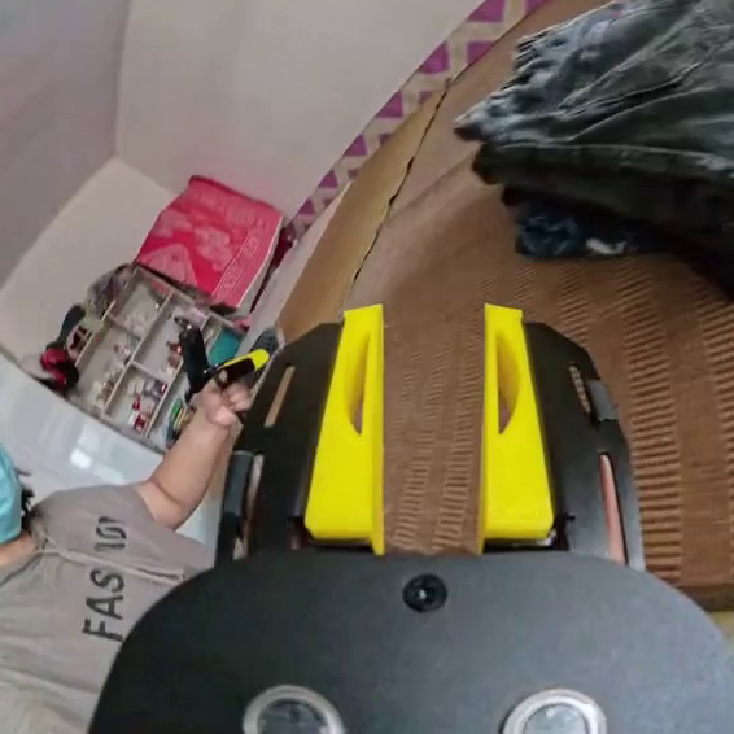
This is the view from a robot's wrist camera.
[request] How far away does the point at (269, 193) sit from the point where this was shot? Report lengths in metres. Round it. Answer in JSON.
[reply] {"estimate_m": 3.1}
[request] How far away does the point at (232, 311) sit from the point where this was shot? Report lengths in metres. Round it. Answer in JSON.
[reply] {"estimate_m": 3.2}
[request] How far away does the point at (182, 158) sit from the point where this was shot? Report lengths in metres. Round it. Answer in JSON.
[reply] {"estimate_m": 3.0}
[request] How far away does the point at (503, 280) sit from the point where this was shot? Report lengths in metres. Round it. Answer in JSON.
[reply] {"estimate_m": 0.4}
[request] How far away does the point at (368, 152) sit from the point where this was shot? Report lengths in metres. Round it. Answer in JSON.
[reply] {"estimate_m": 2.3}
